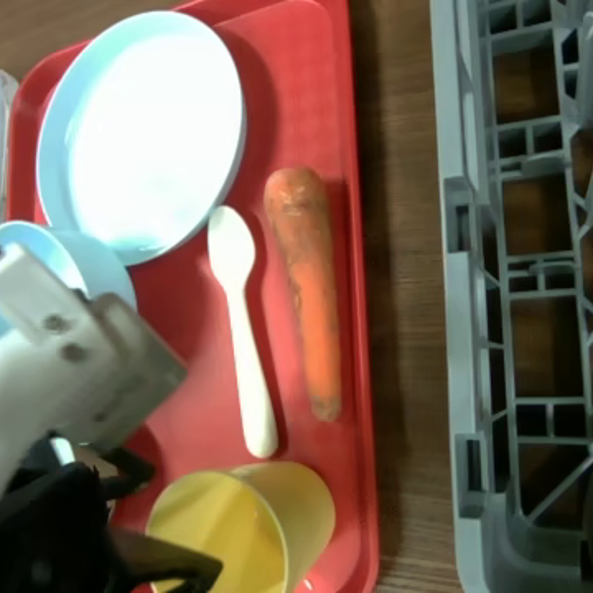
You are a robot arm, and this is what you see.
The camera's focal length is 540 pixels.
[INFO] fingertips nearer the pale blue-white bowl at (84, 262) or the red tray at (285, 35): The pale blue-white bowl.
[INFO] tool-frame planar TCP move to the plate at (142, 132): Left by 0.148 m, up by 0.018 m.
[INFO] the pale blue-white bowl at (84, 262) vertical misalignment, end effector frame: Down by 0.044 m.
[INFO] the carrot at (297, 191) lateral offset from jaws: Left by 0.025 m.
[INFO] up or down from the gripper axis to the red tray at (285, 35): Up.
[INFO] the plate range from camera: 0.391 m.
